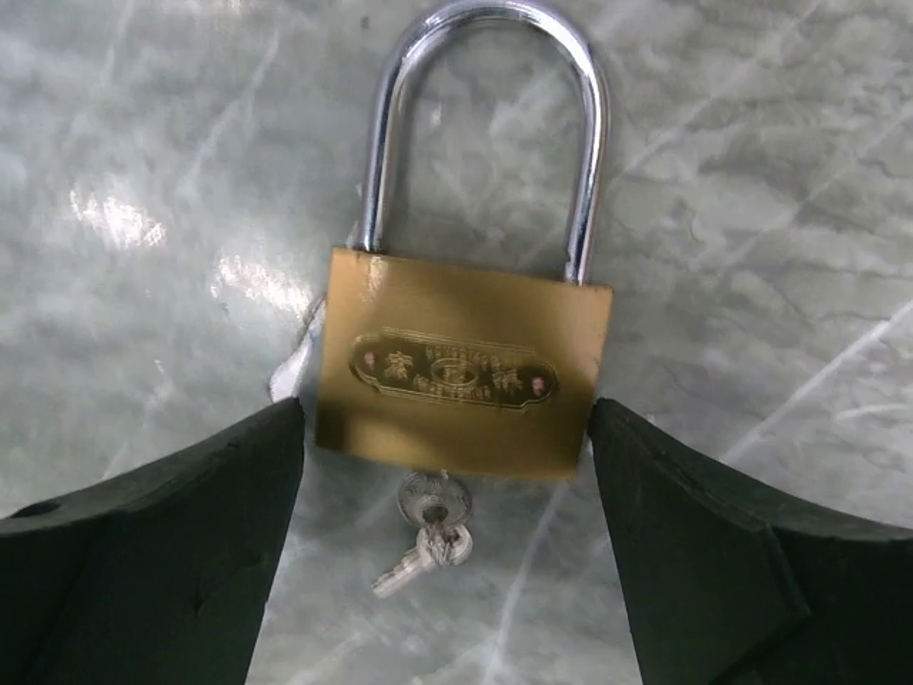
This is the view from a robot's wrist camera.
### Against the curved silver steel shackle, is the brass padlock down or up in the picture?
Down

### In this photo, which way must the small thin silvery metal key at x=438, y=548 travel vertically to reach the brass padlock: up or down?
Up

